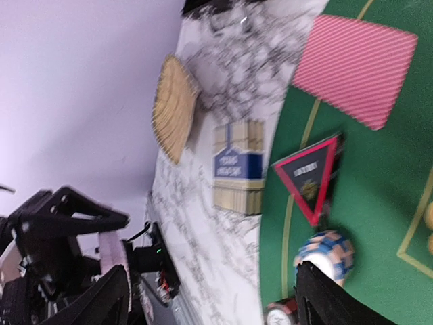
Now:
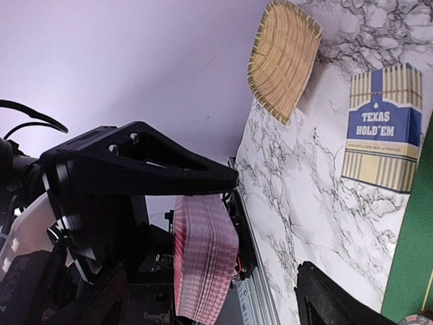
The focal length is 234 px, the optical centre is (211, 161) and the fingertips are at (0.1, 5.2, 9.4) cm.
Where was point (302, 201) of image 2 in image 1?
[198, 226]
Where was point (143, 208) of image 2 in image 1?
[76, 245]
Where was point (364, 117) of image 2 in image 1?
[223, 160]
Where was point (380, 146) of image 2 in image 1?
[233, 182]
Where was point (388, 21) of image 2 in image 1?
[245, 77]
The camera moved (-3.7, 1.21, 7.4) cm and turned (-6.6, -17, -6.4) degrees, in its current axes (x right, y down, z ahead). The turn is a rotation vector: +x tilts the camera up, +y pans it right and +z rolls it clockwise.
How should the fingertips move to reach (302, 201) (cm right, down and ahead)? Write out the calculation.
In image 1: (198, 226)
Lens distortion: too large to triangulate
Estimated depth ≈ 26.9 cm
Right of the camera ≈ 11.2 cm
Down from the camera ≈ 5.0 cm
From the fingertips = (right, down, depth) - fingertips = (11.2, 5.0, 26.9) - (0.1, 5.2, 9.4) = (11.1, -0.2, 17.5) cm
Between the fingers? no
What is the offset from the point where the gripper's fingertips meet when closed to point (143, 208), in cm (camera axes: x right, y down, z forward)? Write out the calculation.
In image 1: (76, 245)
Lens distortion: too large to triangulate
Estimated depth ≈ 17.4 cm
Right of the camera ≈ -5.2 cm
Down from the camera ≈ 3.7 cm
From the fingertips = (right, down, depth) - fingertips = (-5.2, 3.7, 17.4) - (0.1, 5.2, 9.4) = (-5.3, -1.5, 8.0) cm
Between the fingers? no
